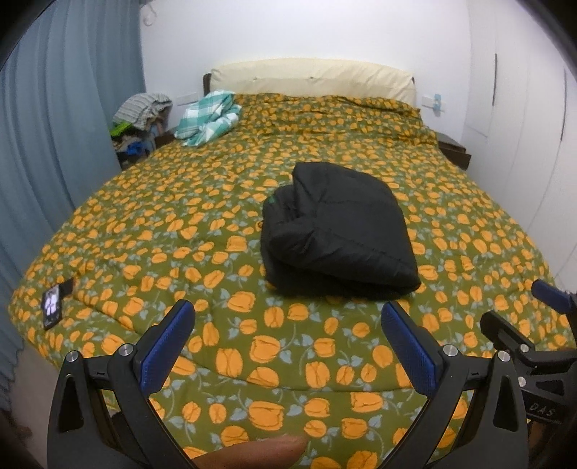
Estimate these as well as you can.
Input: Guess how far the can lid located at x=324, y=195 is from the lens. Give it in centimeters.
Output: I don't see any can lid in this image.
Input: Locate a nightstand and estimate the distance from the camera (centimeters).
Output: x=454, y=152, 117.2 cm
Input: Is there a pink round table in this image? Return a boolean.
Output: False
